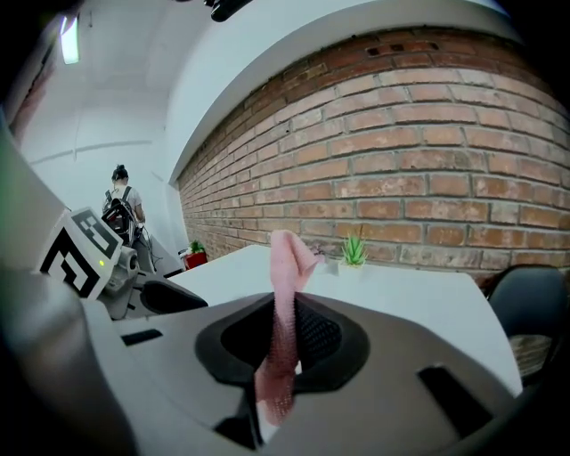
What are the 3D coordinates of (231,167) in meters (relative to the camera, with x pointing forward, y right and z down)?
(0.652, -0.289, -0.302)

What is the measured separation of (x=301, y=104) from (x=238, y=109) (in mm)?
386

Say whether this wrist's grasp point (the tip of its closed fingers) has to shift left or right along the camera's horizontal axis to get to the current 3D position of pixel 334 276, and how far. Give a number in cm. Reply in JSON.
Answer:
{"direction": "right", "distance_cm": 12.9}

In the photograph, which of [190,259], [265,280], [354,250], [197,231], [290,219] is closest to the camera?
[354,250]

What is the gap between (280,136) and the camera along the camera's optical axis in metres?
0.430

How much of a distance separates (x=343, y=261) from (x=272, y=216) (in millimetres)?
329

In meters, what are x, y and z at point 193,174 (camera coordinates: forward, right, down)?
(1.056, -0.850, -0.469)

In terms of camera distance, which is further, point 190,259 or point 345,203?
point 190,259

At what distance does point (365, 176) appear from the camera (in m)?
0.301

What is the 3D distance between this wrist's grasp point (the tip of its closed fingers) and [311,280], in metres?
0.234

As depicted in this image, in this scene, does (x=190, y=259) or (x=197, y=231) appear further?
(x=197, y=231)

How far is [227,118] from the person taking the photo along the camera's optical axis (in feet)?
1.942

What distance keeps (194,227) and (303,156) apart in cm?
143.2

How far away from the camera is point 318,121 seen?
1.103 ft

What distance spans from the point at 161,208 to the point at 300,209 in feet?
6.647

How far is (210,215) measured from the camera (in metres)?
0.942

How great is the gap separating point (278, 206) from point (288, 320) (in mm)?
441

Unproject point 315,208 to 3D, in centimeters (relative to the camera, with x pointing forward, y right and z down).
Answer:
(41.0, 9.3, -5.0)

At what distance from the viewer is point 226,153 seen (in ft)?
2.144

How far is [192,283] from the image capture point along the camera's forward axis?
323 millimetres

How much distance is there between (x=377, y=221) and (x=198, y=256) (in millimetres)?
1441

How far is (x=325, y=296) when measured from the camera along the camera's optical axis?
25.1 cm

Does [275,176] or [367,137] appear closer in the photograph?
[367,137]

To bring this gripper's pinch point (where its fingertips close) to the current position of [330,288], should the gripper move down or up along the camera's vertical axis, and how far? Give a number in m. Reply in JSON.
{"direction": "down", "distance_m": 0.088}

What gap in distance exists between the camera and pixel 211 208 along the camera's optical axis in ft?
2.961

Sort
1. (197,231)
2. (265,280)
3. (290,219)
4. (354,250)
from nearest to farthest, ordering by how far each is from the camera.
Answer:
1. (354,250)
2. (265,280)
3. (290,219)
4. (197,231)

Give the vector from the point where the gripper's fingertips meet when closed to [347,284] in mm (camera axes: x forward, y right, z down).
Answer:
(168, 148, 83)
